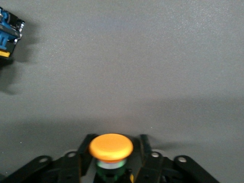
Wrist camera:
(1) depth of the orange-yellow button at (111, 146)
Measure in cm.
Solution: 13.1cm
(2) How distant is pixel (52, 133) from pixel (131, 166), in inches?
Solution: 3.7in
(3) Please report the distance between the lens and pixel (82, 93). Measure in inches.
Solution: 6.0in
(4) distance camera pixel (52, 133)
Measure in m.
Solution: 0.159m
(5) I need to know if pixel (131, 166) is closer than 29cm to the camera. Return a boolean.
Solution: true
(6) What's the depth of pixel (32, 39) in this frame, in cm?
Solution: 14.6cm
